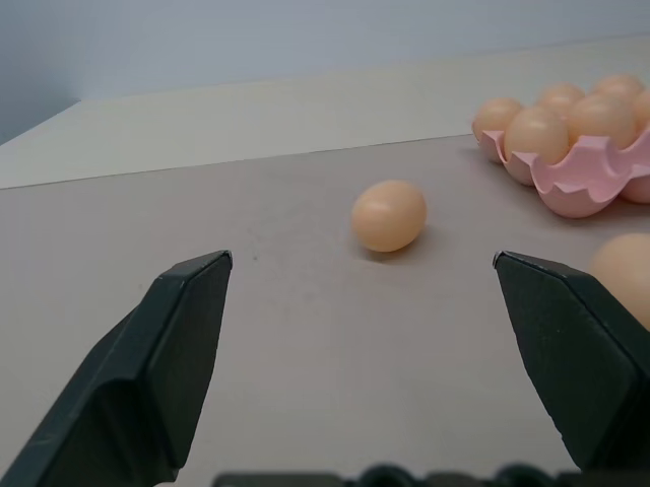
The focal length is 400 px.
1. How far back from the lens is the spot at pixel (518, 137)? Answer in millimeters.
Looks like 265 mm.
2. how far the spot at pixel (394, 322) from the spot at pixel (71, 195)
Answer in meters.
0.311 m or so.
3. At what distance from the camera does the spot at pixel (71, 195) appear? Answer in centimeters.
I'd estimate 34.6 cm.
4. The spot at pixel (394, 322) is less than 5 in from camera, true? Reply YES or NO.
NO
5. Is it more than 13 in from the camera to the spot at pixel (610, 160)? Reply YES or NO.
NO
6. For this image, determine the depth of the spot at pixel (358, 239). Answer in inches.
I'd say 9.6 in.
